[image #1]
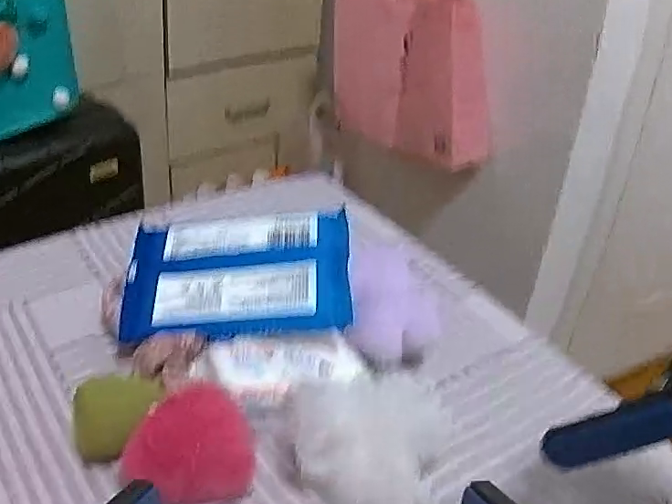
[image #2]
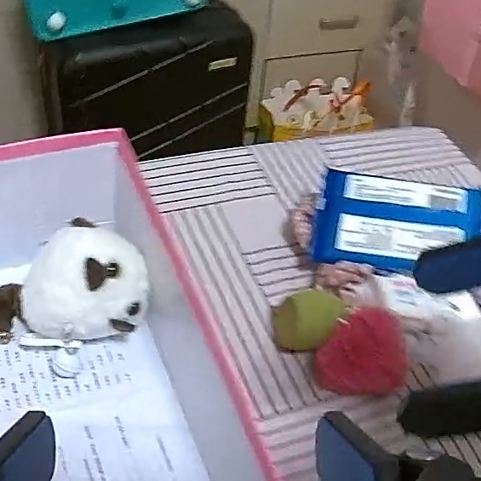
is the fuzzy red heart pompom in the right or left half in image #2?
right
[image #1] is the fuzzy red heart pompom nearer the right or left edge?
left
